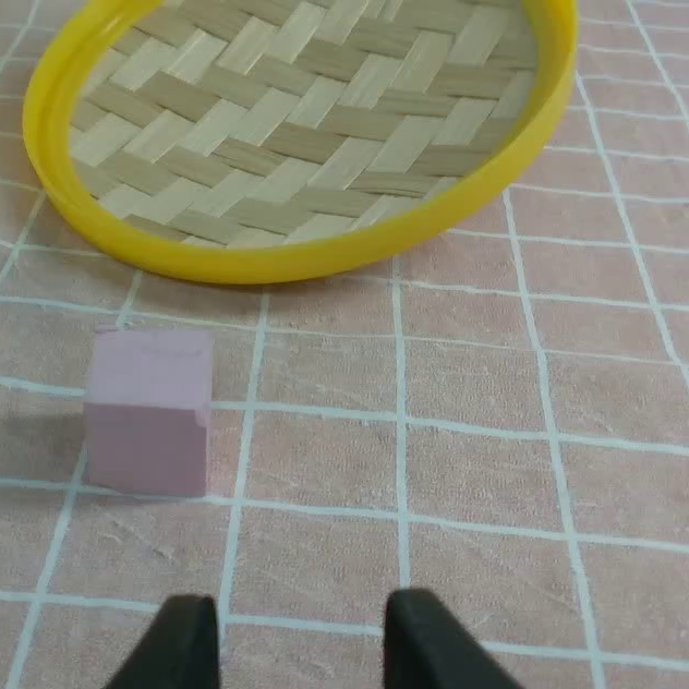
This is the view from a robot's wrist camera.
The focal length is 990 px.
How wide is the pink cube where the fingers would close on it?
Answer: roughly 34 mm
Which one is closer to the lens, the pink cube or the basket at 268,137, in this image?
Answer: the pink cube
